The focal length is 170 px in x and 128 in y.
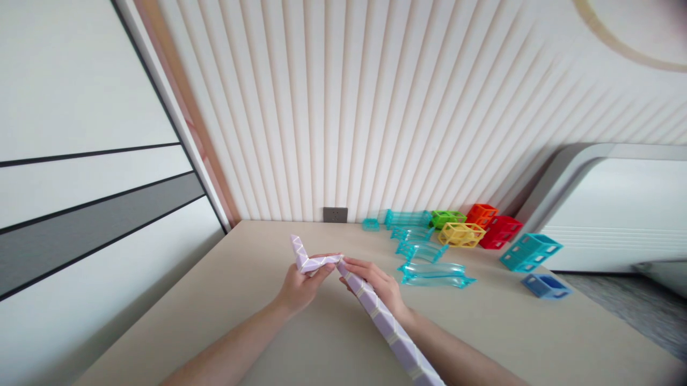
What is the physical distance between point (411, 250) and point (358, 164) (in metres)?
0.348

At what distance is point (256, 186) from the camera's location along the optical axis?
557 mm

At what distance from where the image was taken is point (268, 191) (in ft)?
1.845

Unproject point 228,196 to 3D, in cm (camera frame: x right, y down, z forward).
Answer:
(-38.6, 4.1, 58.7)

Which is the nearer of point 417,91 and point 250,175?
point 417,91

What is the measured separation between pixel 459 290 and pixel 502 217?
1.015 ft

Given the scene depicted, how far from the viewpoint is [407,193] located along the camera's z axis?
1.825 feet

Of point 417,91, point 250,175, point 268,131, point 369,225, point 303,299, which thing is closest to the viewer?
point 303,299

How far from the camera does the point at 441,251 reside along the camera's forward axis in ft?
1.409

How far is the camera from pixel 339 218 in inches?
24.40

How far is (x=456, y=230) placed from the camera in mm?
487

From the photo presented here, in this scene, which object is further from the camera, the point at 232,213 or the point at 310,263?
the point at 232,213

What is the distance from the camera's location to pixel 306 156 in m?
0.486

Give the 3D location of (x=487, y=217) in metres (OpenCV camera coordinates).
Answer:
(0.500, 0.133, 0.559)

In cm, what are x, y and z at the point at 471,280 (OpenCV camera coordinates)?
(30.6, 28.2, 38.2)

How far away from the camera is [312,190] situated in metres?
0.555

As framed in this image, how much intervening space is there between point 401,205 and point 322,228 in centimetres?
30.0

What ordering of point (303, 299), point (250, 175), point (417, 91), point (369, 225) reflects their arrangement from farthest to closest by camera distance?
1. point (369, 225)
2. point (250, 175)
3. point (417, 91)
4. point (303, 299)

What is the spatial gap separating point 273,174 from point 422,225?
0.575m

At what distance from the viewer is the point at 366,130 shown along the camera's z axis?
1.431 ft

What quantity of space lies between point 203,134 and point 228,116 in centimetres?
10.9

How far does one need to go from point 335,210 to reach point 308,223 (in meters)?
0.134

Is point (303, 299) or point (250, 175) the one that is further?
point (250, 175)
